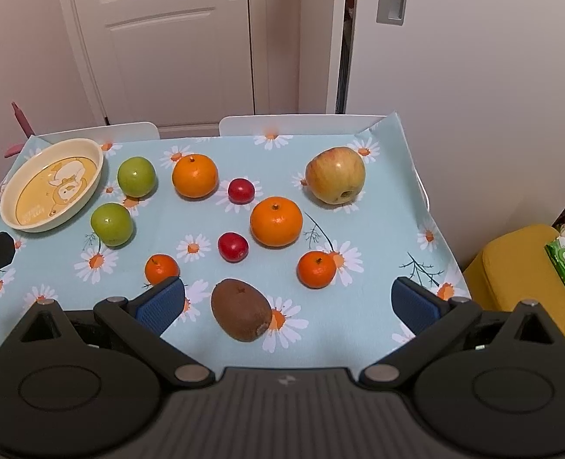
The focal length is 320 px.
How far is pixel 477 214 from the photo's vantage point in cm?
80.0

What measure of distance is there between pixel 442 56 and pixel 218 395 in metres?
0.59

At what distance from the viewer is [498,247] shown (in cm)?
73.7

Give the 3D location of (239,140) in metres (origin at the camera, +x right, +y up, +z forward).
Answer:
(-0.067, 0.137, 0.485)

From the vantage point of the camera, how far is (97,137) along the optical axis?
47.7cm

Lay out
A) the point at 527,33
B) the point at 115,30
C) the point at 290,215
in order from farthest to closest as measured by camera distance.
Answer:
the point at 115,30 > the point at 527,33 > the point at 290,215

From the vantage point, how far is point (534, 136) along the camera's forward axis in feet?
1.90

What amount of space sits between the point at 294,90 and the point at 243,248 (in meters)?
1.17

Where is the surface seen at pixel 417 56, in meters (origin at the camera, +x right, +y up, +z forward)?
(0.230, 0.287, 0.452)

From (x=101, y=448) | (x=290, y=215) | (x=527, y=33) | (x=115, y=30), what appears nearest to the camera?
(x=101, y=448)

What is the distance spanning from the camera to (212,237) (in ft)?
1.23

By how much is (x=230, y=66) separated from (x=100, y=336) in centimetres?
135.4

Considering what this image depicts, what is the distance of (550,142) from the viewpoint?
591mm

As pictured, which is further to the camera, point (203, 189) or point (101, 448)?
point (203, 189)

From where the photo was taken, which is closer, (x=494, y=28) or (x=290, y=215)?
(x=290, y=215)

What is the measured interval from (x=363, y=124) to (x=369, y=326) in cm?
32.0

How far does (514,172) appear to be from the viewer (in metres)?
0.67

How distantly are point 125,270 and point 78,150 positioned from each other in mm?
272

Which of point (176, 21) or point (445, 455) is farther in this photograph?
point (176, 21)

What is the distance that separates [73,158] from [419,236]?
55.1 centimetres

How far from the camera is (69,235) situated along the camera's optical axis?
0.37 metres

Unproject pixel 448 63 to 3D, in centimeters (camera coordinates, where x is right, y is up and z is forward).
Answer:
(29.3, 28.7, 45.6)

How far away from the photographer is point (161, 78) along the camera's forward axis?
1239 mm
